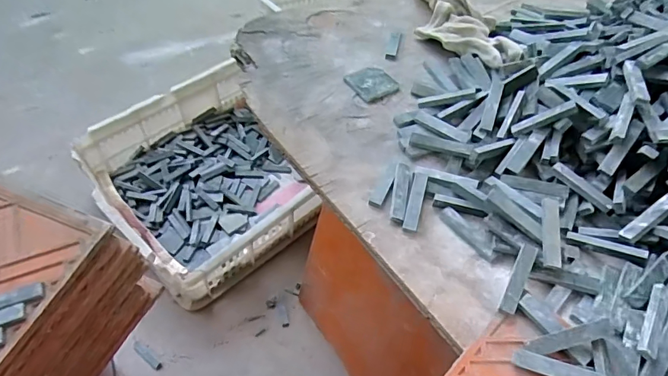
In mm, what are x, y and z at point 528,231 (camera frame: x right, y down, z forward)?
(167, 37, 395)

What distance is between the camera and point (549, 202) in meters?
0.40

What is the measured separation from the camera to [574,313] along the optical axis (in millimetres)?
376

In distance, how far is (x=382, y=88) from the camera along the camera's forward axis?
1.685 ft

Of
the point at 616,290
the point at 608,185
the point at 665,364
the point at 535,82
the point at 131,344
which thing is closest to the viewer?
the point at 665,364

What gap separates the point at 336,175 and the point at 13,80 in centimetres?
82.4

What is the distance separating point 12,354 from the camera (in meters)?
0.34

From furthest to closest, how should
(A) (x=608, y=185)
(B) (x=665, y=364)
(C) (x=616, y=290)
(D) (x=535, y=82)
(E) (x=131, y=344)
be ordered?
(E) (x=131, y=344) → (D) (x=535, y=82) → (A) (x=608, y=185) → (C) (x=616, y=290) → (B) (x=665, y=364)

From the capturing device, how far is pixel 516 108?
471mm

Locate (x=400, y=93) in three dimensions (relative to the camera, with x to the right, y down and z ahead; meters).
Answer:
(0.075, -0.107, 0.521)

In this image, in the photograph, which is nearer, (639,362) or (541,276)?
(639,362)

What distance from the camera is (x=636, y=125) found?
0.43 m

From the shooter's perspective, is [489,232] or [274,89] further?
[274,89]

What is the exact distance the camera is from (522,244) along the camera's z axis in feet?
1.29

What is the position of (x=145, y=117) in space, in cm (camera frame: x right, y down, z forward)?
(-35.7, -13.3, 86.8)

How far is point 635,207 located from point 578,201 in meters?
0.05

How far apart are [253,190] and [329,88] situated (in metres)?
0.47

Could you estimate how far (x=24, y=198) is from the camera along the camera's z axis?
404mm

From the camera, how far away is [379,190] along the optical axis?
0.44 metres

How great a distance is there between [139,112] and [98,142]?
89 millimetres

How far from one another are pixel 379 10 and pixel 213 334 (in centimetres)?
59.4

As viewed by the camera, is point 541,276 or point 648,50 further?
point 648,50

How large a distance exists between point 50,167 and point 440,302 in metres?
0.81
